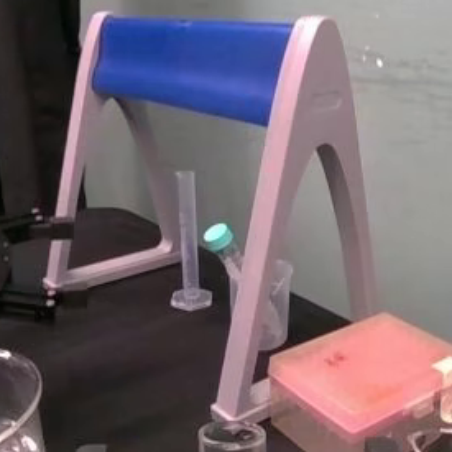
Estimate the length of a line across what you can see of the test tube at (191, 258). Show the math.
True span ~ 13.8 cm
Endpoints: (191, 171), (191, 311)
Span in the image = 311 - 171 = 140 px
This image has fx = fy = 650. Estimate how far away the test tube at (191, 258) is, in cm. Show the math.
Depth = focal length * true span / span in the image = 650 * 13.8 / 140 = 64.1 cm
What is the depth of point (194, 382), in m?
0.52
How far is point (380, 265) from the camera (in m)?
0.91
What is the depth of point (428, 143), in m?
0.80
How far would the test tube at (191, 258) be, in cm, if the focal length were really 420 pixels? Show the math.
Depth = focal length * true span / span in the image = 420 * 13.8 / 140 = 41.4 cm
